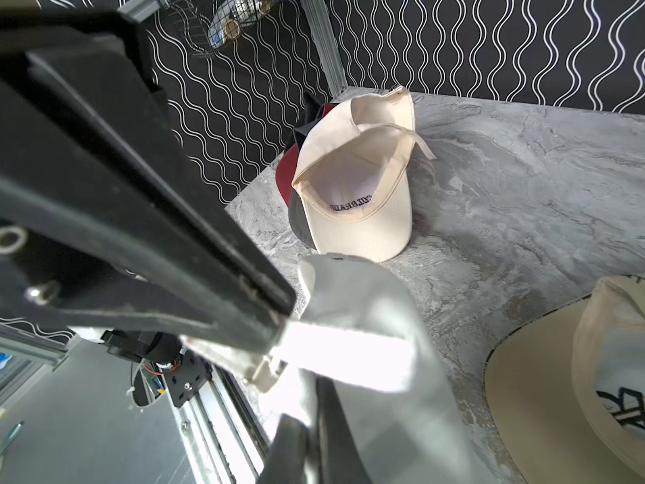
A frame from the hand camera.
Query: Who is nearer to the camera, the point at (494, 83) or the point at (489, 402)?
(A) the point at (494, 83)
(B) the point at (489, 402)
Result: (B)
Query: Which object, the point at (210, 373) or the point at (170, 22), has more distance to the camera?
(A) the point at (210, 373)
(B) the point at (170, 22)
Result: (B)
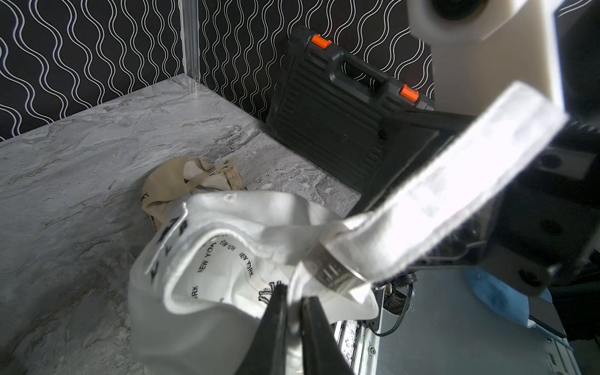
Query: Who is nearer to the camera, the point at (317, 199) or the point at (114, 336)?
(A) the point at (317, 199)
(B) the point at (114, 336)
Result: (B)
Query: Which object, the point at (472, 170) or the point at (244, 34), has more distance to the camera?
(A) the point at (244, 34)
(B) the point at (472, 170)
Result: (A)
